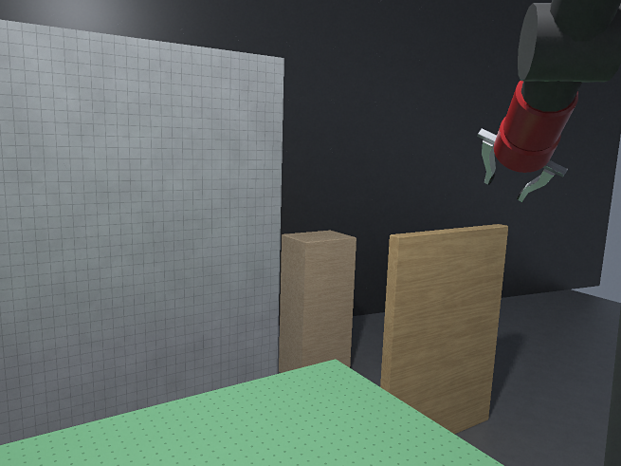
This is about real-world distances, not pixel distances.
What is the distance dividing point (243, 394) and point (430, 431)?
0.937ft

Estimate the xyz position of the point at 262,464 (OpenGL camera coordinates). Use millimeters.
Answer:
(-59, -283, -615)

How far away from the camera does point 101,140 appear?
2.810 feet

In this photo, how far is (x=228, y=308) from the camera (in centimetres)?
104.5

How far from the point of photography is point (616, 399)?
0.967 feet

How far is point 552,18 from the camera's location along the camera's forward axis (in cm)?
46.4

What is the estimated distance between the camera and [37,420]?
2.871ft

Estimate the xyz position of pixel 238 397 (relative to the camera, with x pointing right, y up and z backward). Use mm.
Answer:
(-111, -252, -774)

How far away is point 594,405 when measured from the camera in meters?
2.479

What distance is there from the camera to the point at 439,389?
6.822 ft

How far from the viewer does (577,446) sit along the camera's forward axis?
2.134m

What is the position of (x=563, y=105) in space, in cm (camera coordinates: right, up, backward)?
(27.1, 13.6, -54.0)

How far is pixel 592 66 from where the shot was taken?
47.3 cm
